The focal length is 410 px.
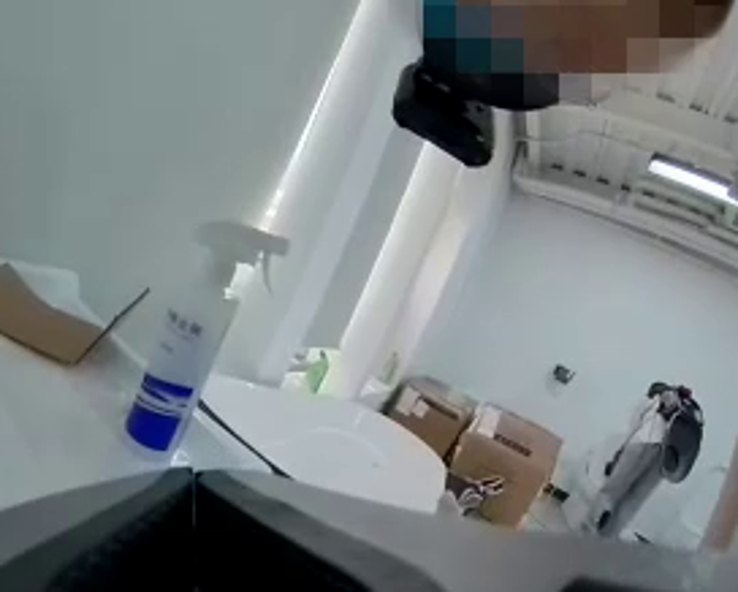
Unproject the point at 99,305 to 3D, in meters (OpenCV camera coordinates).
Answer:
(-0.673, 0.032, 0.887)

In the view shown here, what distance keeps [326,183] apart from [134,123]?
0.743 m

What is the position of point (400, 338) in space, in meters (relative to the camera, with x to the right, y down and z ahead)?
(0.240, 0.316, 3.258)

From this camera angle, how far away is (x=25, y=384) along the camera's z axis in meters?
0.321

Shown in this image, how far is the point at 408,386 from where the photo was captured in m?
3.113

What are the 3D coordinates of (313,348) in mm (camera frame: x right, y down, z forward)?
(-262, 262, 2038)

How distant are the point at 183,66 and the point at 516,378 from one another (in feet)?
13.611

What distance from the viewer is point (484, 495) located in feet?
8.550

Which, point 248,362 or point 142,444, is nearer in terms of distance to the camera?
point 142,444

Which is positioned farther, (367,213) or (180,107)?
(367,213)

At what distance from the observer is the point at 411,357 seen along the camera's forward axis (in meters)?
3.264

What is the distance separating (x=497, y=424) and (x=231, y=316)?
110.57 inches

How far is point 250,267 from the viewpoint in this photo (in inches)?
14.32

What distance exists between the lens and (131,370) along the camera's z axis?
470mm

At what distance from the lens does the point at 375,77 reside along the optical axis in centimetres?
141.9

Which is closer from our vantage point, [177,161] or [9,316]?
[9,316]

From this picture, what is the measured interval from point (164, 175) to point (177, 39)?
1.132 feet

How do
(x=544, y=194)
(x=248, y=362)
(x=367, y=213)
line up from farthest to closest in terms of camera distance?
(x=544, y=194) > (x=367, y=213) > (x=248, y=362)

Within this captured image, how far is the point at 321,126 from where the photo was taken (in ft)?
4.700

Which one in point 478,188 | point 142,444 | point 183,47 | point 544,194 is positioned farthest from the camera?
point 544,194

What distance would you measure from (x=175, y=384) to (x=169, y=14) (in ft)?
2.881

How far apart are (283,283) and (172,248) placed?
454mm

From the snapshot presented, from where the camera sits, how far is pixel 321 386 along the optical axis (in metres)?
2.034
